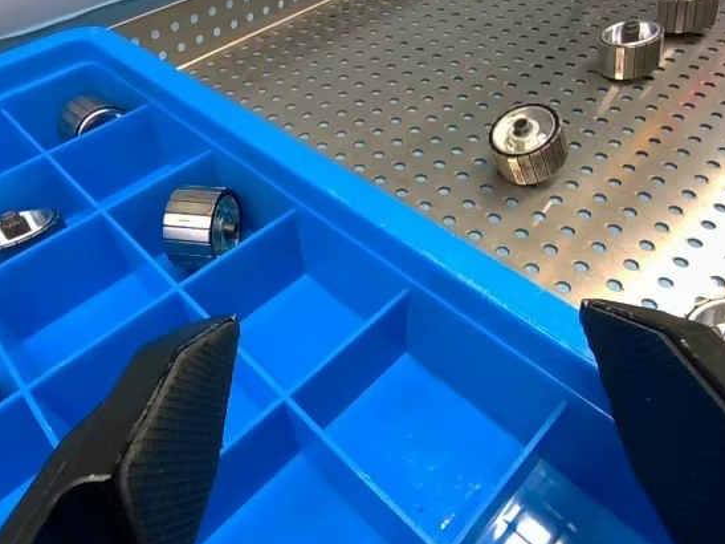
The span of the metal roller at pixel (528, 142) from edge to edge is 39 mm.
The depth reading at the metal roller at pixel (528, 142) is 286 mm.
